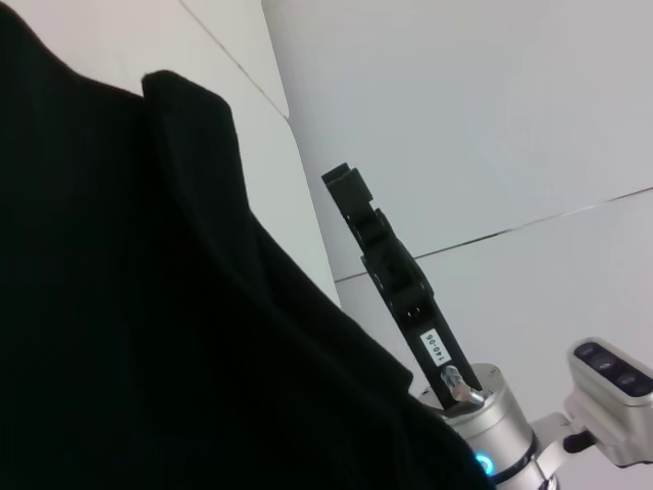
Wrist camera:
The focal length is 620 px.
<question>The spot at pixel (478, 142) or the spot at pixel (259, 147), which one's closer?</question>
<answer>the spot at pixel (259, 147)</answer>
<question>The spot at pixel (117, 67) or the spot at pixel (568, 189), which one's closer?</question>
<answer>the spot at pixel (117, 67)</answer>
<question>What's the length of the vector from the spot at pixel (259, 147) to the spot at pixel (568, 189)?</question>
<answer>0.344 m</answer>
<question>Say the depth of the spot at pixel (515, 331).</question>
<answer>0.681 m</answer>
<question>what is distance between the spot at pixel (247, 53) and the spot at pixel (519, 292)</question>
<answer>0.382 m</answer>
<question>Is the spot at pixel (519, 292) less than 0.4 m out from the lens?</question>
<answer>no</answer>
